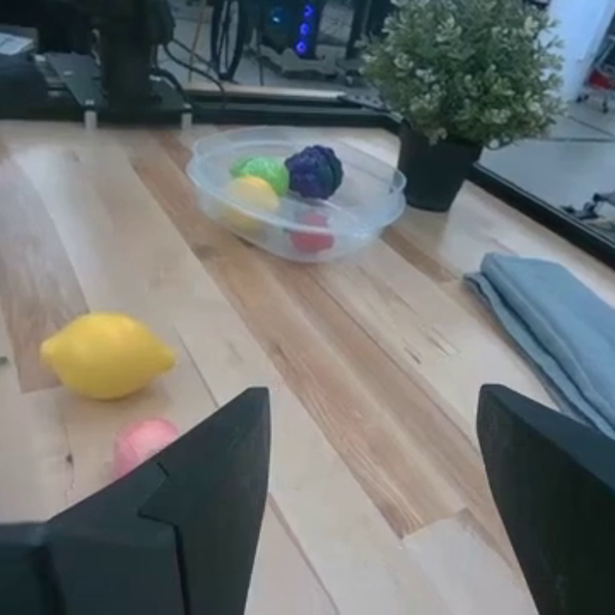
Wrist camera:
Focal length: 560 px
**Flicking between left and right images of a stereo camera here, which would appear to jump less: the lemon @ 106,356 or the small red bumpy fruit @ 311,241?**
the small red bumpy fruit

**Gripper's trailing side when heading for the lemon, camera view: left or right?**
right

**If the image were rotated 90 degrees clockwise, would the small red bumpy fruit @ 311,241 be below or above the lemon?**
below

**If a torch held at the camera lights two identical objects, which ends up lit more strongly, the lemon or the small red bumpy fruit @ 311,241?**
the lemon

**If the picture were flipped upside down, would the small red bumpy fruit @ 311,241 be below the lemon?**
yes

